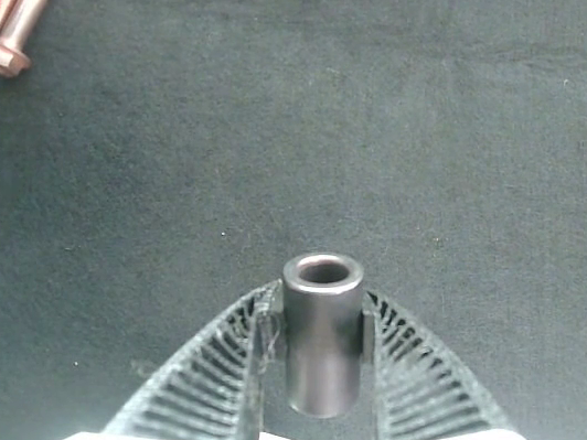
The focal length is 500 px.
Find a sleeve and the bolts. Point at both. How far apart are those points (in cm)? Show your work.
Sleeve: pixel (322, 351), depth ≈ 12.2 cm
Bolts: pixel (8, 24), depth ≈ 23.3 cm
Gap across the image ≈ 19.2 cm
Depth gap = 23.3 - 12.2 = 11.1 cm
Distance = √(gap across the image² + depth gap²) = √(19.2² + 11.1²) = 22.2 cm
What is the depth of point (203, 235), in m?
0.240
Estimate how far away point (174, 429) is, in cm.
8.4
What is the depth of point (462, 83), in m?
0.269
